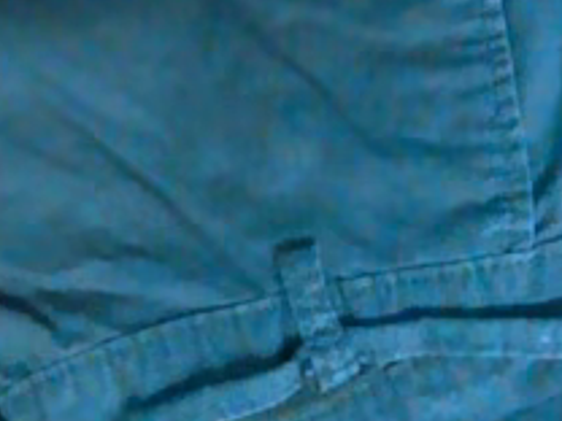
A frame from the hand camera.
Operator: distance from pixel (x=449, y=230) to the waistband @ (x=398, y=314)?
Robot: 28 mm
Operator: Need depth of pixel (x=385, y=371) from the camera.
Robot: 261 mm
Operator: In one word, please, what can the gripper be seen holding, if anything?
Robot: Nothing
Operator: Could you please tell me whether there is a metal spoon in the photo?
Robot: No, there isn't.
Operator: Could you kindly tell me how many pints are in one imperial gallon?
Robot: Eight pints
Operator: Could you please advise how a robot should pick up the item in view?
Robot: Pinch a thick fold of the cloth gently but firmly, and lift it slowly so it doesn't snag.
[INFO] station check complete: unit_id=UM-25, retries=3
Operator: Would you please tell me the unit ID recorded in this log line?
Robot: UM-25
